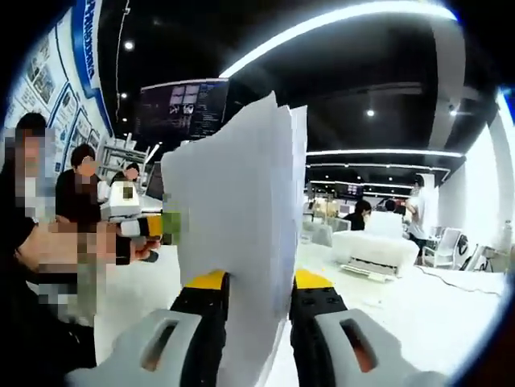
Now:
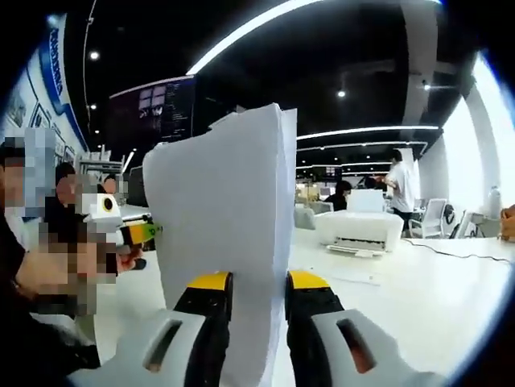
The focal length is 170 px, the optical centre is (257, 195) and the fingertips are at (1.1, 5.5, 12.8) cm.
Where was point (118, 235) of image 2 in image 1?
[135, 225]
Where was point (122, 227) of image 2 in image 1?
[140, 218]
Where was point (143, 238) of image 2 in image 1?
[161, 231]
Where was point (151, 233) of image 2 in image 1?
[168, 227]
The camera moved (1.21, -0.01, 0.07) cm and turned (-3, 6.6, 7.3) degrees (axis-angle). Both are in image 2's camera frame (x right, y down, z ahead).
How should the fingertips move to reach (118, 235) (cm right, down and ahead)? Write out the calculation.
Match in image 1: (135, 225)
Lens distortion: too large to triangulate
Depth by eye ≈ 17.3 cm
Right of the camera ≈ -19.5 cm
Down from the camera ≈ 5.6 cm
From the fingertips = (right, down, depth) - fingertips = (-19.5, 5.6, 17.3) - (1.1, 5.5, 12.8) = (-20.6, 0.1, 4.5) cm
Would closing now pinch that exact spot? no
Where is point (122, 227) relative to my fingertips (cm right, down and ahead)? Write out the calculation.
Match in image 1: (140, 218)
Lens distortion: too large to triangulate
Depth by eye ≈ 17.8 cm
Right of the camera ≈ -18.8 cm
Down from the camera ≈ 4.4 cm
From the fingertips = (right, down, depth) - fingertips = (-18.8, 4.4, 17.8) - (1.1, 5.5, 12.8) = (-19.9, -1.1, 5.0) cm
Would closing now pinch that exact spot? no
